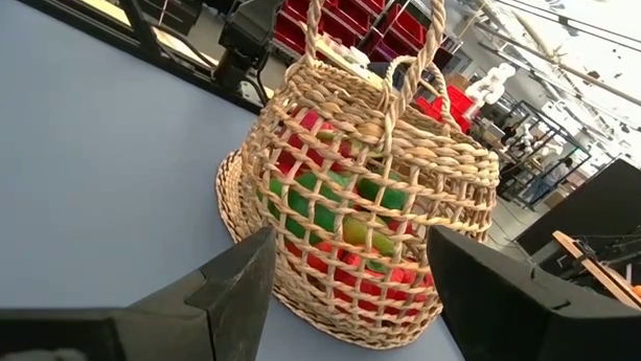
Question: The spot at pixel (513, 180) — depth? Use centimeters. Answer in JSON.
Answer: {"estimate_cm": 538.6}

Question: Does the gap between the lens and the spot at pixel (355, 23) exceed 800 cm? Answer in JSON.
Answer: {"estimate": false}

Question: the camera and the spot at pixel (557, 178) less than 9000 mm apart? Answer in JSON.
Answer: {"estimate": true}

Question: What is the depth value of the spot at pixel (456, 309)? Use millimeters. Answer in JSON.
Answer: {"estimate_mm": 88}

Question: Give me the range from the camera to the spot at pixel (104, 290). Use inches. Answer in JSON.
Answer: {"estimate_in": 10.2}

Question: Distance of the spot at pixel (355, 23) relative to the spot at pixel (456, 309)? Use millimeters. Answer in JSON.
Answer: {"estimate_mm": 4324}

